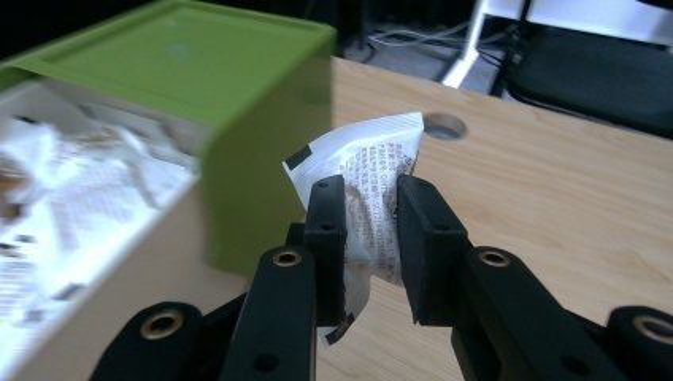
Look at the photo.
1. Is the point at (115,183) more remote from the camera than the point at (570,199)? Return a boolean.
false
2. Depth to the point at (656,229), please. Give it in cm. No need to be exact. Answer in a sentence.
The depth is 27 centimeters.
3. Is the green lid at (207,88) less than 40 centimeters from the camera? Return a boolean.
true
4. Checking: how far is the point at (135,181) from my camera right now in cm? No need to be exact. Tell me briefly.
16 centimeters.
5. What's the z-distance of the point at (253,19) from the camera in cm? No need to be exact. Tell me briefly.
24 centimeters or so.
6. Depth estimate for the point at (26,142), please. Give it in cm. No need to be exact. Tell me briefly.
Roughly 18 centimeters.
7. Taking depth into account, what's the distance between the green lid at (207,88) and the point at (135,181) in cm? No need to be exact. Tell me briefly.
6 centimeters or so.
